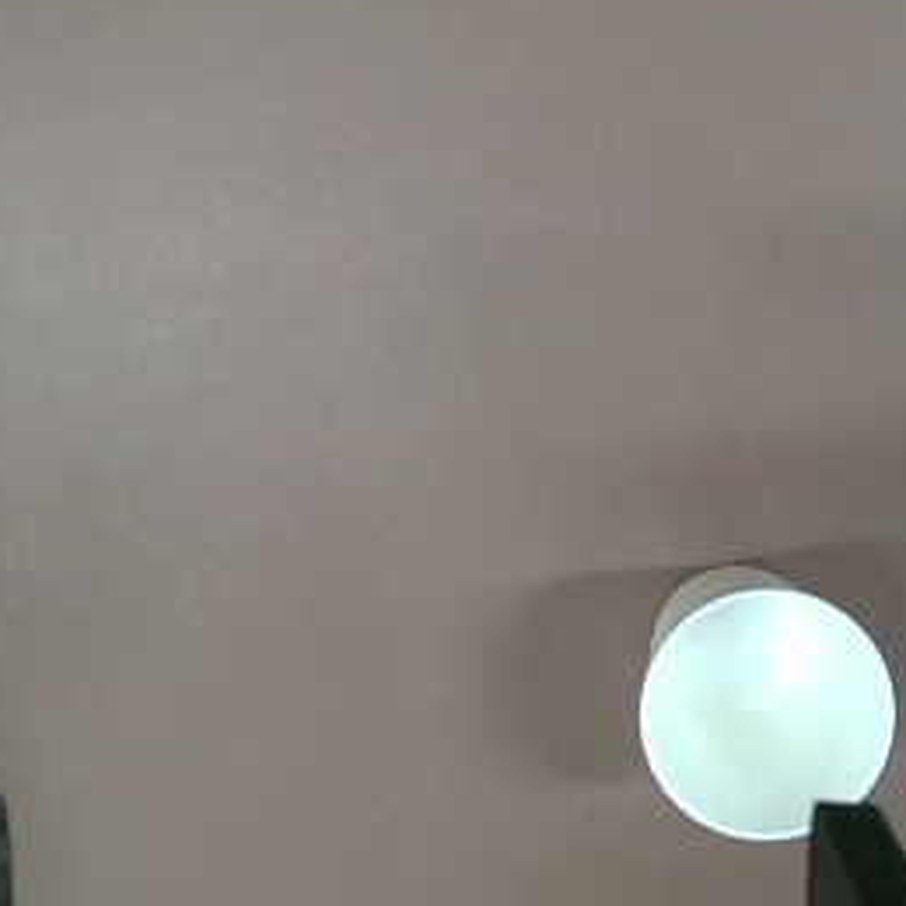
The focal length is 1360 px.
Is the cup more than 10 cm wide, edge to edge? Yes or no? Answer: No.
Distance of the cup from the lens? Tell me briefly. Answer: About 44.1 cm from the camera.
